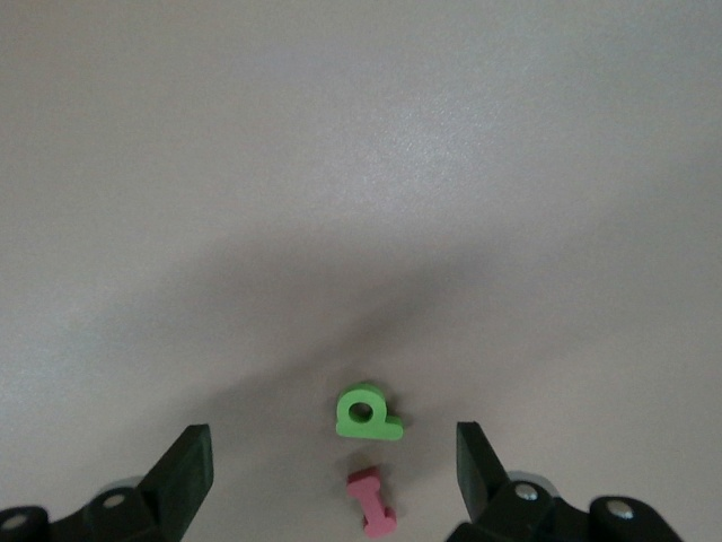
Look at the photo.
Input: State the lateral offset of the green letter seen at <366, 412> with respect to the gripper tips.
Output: Right by 0.013 m
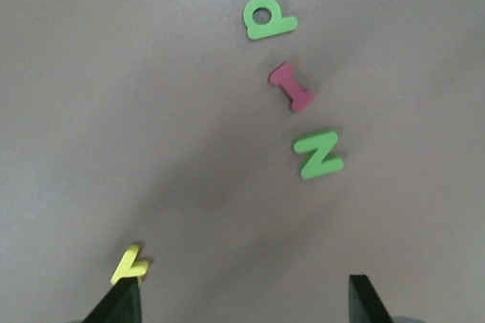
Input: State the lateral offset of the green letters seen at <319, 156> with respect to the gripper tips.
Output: Right by 0.047 m
